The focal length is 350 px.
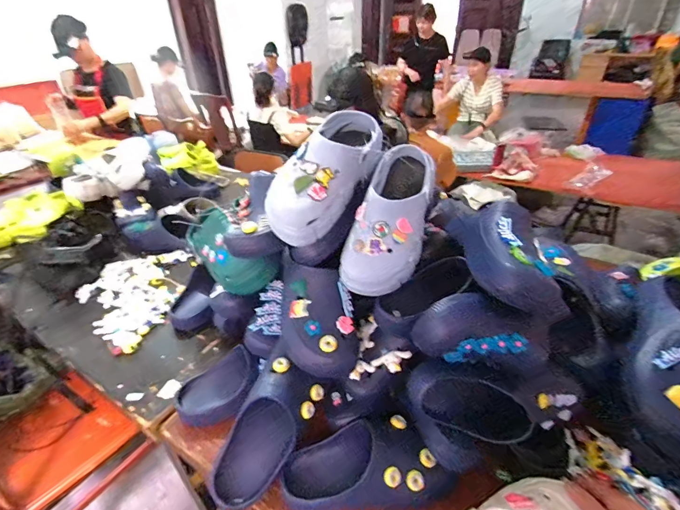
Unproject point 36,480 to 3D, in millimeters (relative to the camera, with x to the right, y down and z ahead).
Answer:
(-860, 638, 992)

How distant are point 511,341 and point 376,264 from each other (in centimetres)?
20.3

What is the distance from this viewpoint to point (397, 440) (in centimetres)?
55.9

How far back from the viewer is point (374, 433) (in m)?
0.569

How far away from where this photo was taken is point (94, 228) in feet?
3.455

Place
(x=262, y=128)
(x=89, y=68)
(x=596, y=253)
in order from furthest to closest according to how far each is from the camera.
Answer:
(x=262, y=128) → (x=89, y=68) → (x=596, y=253)

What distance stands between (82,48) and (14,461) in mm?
1839

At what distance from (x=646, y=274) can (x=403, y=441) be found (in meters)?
0.664

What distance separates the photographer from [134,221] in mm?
1132

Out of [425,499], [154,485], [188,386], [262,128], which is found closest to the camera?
[425,499]

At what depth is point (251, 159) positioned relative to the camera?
207.1 cm

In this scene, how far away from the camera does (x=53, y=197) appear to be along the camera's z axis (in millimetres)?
1184

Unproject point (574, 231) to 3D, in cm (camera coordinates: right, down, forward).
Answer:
(148.7, -15.4, 222.6)

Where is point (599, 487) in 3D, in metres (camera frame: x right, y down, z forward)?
(0.330, 0.296, 0.461)

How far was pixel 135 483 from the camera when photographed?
1.319m

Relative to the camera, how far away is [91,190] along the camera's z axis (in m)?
1.154

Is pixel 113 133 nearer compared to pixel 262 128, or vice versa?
pixel 113 133

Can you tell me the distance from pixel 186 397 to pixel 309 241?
0.392 metres

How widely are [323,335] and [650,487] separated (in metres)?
0.504

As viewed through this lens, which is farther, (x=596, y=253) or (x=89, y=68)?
(x=89, y=68)

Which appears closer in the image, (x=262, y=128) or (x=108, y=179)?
(x=108, y=179)

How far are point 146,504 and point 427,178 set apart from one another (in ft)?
4.827

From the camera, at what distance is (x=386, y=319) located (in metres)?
0.542
